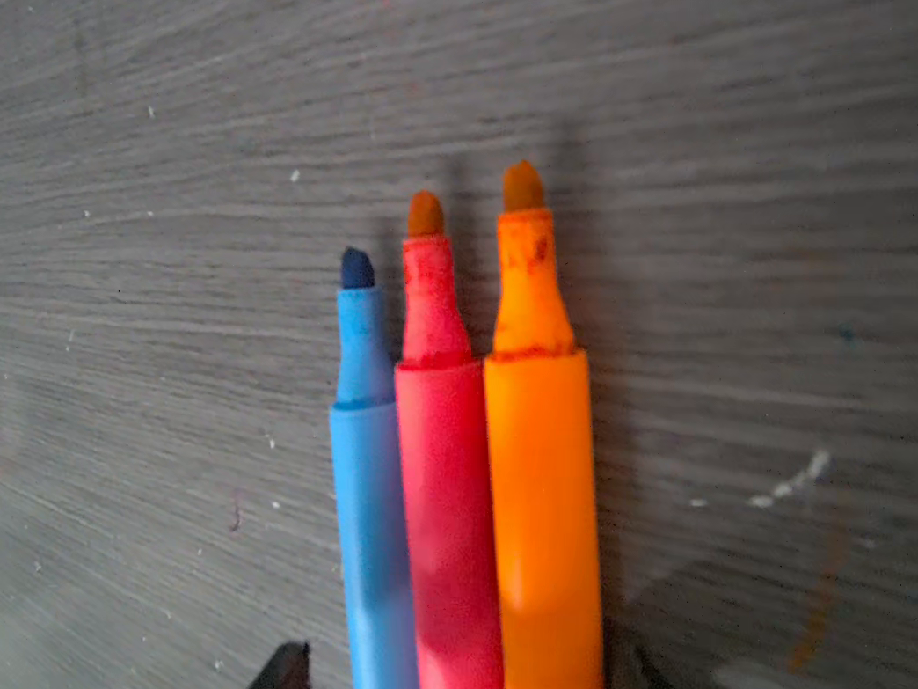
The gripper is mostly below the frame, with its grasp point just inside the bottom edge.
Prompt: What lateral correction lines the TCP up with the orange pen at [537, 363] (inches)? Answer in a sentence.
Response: The off-center distance of the orange pen at [537, 363] from the gripper centerline is 0.5 in right.

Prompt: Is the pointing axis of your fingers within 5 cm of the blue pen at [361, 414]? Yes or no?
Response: Yes

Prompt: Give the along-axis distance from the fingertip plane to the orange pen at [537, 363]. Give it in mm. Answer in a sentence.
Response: The approach depth from the fingertips to the orange pen at [537, 363] is about 12 mm.

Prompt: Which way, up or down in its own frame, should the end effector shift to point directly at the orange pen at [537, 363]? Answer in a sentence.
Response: To aim directly at the orange pen at [537, 363], the end effector must shift, in its own frame, up.

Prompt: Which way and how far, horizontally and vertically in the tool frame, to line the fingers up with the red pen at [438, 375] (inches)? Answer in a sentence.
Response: The in-plane displacement from the gripper axis to the red pen at [438, 375] amounts to 0.1 in left and 1.6 in up.

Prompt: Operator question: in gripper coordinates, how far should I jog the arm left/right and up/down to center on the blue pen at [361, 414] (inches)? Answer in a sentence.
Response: The sideways and vertical offset from the gripper's axis to the blue pen at [361, 414] is 0.6 in left and 1.2 in up.

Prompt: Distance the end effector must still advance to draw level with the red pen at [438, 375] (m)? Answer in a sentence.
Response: For the fingertips to be even with the red pen at [438, 375], the arm must advance 0.018 m.

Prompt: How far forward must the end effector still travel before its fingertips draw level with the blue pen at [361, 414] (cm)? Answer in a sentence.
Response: The blue pen at [361, 414] lies ahead of the gripper tips, along the gripper axis, by 2.5 cm.

